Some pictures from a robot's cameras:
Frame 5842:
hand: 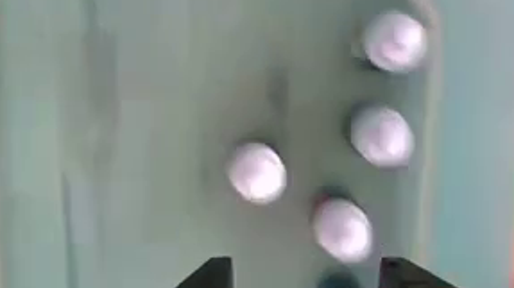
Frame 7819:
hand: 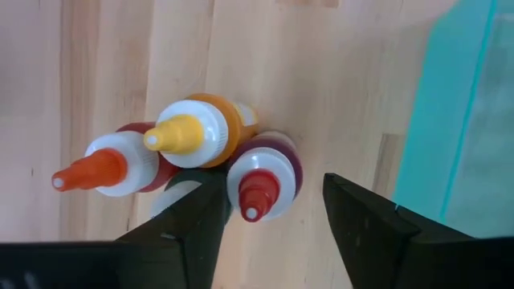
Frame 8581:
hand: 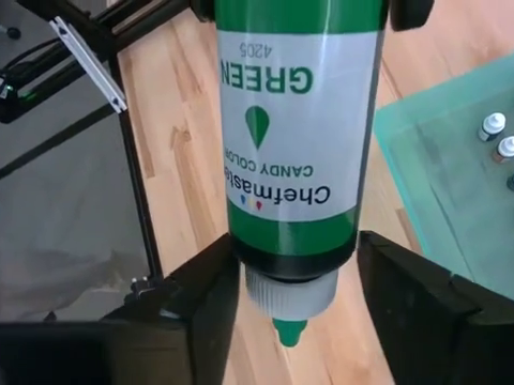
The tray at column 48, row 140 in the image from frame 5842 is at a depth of twenty-three centimetres.
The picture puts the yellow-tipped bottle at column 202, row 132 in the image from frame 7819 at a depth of ten centimetres.
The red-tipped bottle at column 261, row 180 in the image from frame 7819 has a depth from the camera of nine centimetres.
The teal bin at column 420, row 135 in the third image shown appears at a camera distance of thirty-eight centimetres.
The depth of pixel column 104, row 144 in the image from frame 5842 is twenty-three centimetres.
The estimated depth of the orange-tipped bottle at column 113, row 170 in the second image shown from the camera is ten centimetres.
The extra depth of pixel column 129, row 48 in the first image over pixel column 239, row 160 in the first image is three centimetres.
